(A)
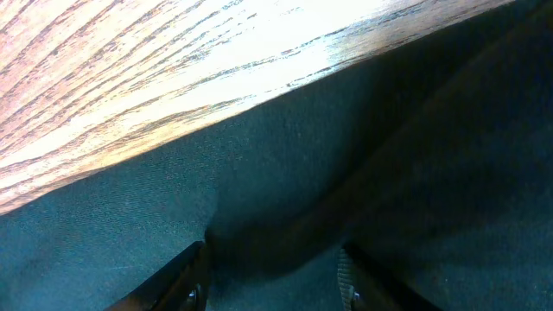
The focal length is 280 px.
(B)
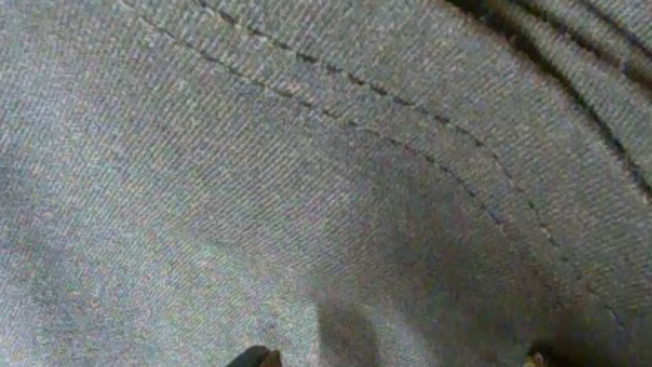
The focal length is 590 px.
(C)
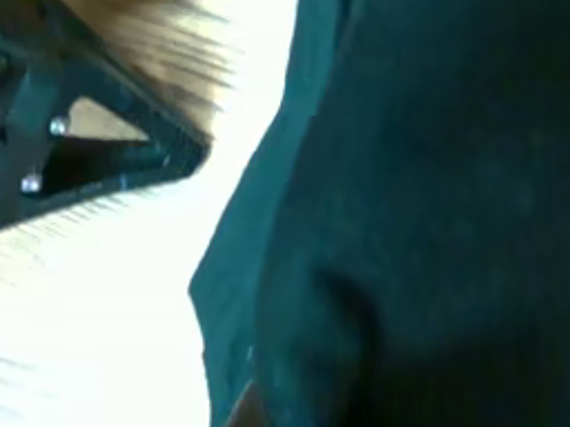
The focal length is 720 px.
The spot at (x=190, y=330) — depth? 11.1in
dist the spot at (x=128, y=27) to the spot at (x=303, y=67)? 2.8in
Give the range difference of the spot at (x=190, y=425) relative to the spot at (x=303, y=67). 1.8in
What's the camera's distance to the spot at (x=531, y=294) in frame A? 3.3in
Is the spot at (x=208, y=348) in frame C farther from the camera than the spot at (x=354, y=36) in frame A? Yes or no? yes
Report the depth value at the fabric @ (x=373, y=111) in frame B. 3.0in
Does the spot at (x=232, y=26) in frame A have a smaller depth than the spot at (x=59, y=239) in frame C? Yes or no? yes
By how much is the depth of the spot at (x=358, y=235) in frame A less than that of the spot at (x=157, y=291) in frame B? 1.1in
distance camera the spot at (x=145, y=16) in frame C 10.4in
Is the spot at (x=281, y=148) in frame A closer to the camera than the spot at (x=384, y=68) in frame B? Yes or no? no
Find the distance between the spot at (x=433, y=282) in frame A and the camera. 3.6in
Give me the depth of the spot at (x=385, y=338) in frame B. 4.0in
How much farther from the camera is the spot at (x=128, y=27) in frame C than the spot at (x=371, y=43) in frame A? 7.4in
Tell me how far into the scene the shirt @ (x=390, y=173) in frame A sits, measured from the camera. 3.5in
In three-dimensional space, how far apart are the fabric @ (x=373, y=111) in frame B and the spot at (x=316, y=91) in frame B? 0.3in
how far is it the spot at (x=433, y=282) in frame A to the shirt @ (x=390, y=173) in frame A 1.6in
